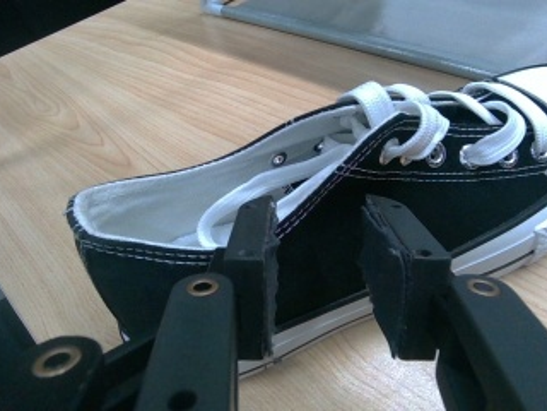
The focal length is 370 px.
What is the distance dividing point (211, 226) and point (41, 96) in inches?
11.40

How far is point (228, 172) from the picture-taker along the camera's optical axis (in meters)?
0.149

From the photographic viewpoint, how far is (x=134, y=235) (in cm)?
14.1

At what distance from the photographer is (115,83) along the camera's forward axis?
1.125ft

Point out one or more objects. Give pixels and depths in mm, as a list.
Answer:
- sneaker (440, 184): 140 mm

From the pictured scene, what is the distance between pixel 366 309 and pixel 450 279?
7.5cm

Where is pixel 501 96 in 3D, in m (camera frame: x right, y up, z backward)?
(0.100, 0.048, -0.158)

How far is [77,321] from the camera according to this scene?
0.185 meters

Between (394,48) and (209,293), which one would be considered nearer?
(209,293)

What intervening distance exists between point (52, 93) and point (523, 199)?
1.247 ft

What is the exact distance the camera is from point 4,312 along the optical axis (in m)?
0.279

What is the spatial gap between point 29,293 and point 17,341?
0.089 metres

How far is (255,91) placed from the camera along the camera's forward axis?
297mm

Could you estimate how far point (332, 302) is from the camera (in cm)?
13.4

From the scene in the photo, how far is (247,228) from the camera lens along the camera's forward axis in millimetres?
88

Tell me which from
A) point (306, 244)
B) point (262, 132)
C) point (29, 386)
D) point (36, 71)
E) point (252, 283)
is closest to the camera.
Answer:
point (29, 386)

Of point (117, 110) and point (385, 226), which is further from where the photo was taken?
point (117, 110)

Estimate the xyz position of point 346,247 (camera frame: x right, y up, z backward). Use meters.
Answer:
(0.026, -0.015, -0.130)
